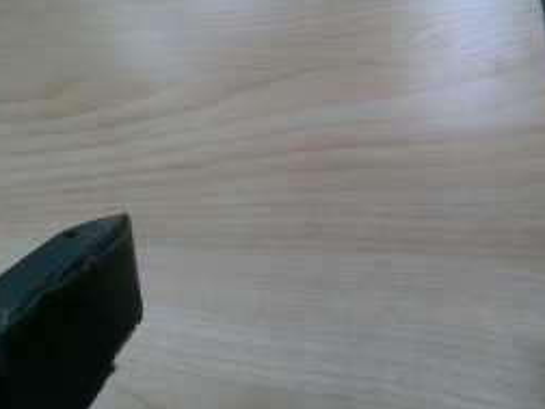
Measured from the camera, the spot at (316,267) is 13 centimeters away.
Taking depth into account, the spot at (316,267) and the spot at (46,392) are 8 centimeters apart.
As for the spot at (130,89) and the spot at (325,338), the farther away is the spot at (130,89).
